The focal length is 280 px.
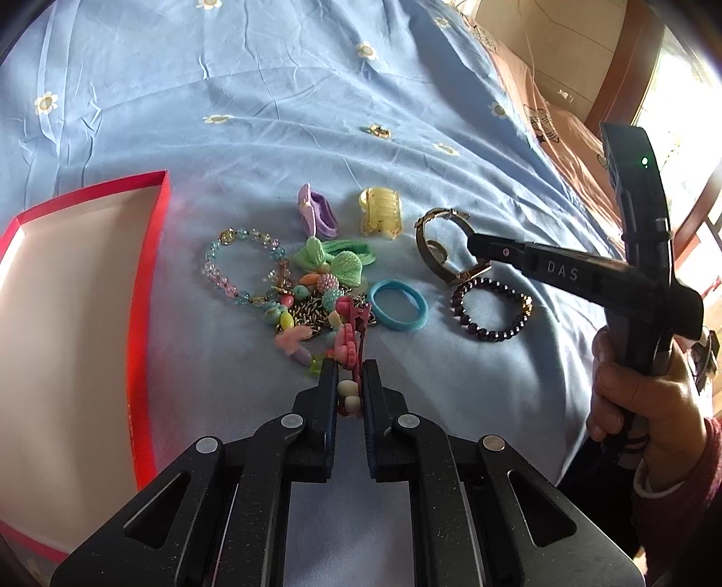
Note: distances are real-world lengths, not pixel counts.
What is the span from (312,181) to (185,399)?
20.3 centimetres

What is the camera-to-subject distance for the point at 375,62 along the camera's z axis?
1.297ft

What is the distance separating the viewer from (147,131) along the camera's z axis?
253mm

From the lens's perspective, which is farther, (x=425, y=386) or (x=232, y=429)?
(x=425, y=386)

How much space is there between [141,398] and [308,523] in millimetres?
96

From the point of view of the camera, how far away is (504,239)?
0.564ft

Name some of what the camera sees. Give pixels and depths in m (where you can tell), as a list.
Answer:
- purple scrunchie (318, 216): 0.191 m
- dark bead bracelet (491, 311)
- green bow tie (334, 259)
- clear bead bracelet (246, 267)
- pink hair clip (352, 334): 0.123 m
- blue hair tie (397, 305)

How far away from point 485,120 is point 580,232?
31.0 centimetres

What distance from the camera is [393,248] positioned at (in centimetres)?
20.6

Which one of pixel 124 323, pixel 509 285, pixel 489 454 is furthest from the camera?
pixel 509 285

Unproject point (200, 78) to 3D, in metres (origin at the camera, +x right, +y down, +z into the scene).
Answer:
(-0.234, -0.345, 0.291)

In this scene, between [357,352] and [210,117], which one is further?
[210,117]

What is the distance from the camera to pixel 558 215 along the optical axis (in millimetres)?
403

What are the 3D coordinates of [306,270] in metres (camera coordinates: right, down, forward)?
(-0.027, -0.017, 0.177)

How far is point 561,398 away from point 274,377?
186 millimetres

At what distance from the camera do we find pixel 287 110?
1.077 feet

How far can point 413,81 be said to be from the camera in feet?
1.457

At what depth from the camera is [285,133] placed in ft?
0.915
